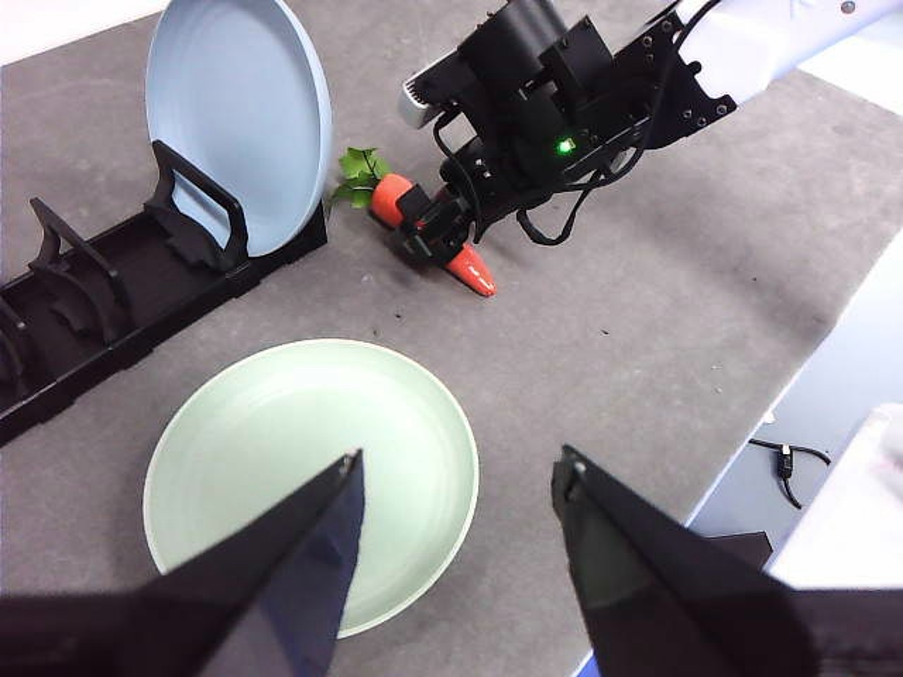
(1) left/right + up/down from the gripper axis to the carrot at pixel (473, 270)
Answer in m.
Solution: 0.009 metres right and 0.060 metres down
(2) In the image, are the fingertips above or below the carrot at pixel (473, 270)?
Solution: below
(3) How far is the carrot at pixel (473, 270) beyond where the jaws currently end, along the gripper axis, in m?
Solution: 0.401 metres
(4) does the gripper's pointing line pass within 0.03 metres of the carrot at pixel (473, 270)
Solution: no
